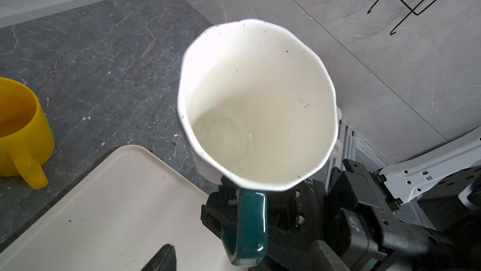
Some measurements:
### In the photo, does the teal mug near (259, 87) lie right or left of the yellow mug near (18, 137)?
right

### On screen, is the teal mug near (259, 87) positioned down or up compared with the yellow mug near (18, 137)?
up

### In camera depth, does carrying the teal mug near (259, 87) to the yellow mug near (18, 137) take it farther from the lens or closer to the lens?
farther

